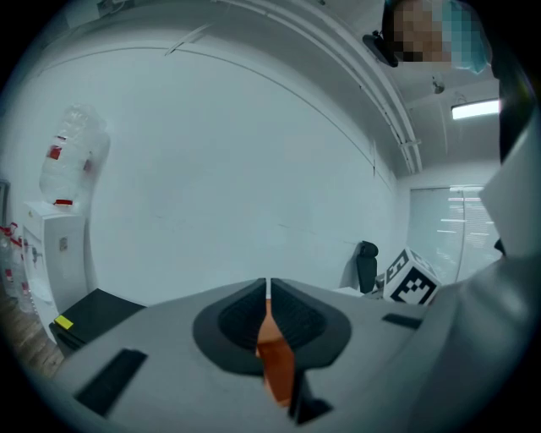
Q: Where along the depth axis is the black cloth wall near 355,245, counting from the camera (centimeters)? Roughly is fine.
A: No black cloth wall visible.
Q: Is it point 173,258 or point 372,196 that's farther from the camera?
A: point 372,196
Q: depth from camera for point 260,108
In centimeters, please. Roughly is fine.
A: 71
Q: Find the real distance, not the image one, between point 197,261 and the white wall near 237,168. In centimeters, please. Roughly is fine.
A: 55
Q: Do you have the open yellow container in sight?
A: No.
